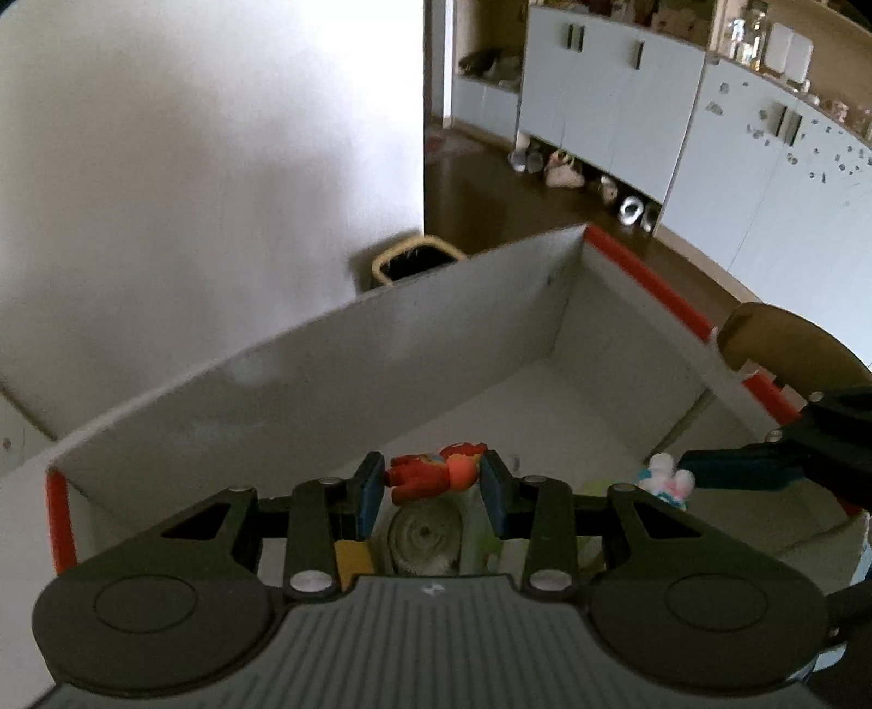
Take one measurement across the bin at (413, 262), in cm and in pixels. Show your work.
Physical size ~ 23.0 cm
Edge pixels: (370, 270), (449, 243)
Size in the image = sqrt((449 - 370)**2 + (270 - 243)**2) = 83 px
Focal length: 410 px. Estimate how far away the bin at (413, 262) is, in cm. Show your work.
Distance = focal length * physical size / size in the image = 410 * 23.0 / 83 = 113.6 cm
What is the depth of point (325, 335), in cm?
14.9
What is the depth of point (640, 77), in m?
1.242
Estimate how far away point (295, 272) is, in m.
0.988
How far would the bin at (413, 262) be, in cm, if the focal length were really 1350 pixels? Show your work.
Distance = focal length * physical size / size in the image = 1350 * 23.0 / 83 = 374.1 cm
